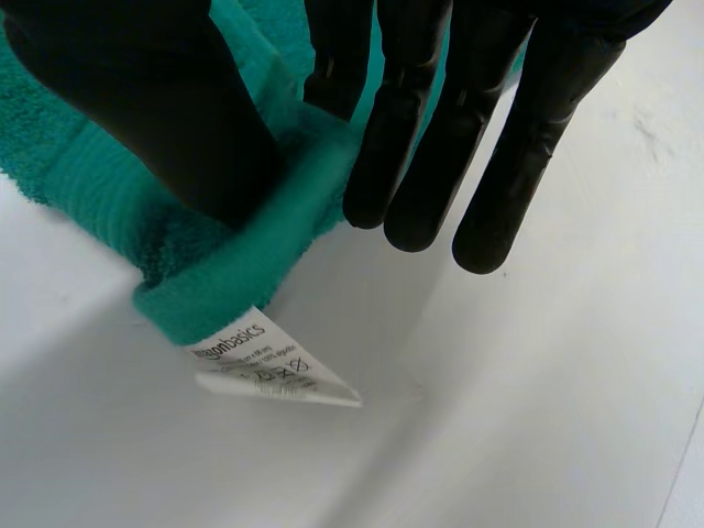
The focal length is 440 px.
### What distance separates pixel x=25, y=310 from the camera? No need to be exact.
The camera sees pixel x=25, y=310 at a depth of 14cm.

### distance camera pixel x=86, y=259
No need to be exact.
As far as I can tell, pixel x=86, y=259 is 16cm from the camera.

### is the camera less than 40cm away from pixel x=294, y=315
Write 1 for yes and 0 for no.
1

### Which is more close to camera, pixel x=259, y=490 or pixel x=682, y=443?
Comparing how far pixel x=259, y=490 and pixel x=682, y=443 are from the camera, the nearer is pixel x=259, y=490.

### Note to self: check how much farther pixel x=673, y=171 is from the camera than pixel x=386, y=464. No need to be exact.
The camera's distance to pixel x=673, y=171 is greater than its distance to pixel x=386, y=464 by 13cm.

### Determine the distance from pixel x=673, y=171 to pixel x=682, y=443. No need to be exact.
From pixel x=673, y=171 to pixel x=682, y=443 it is 18cm.

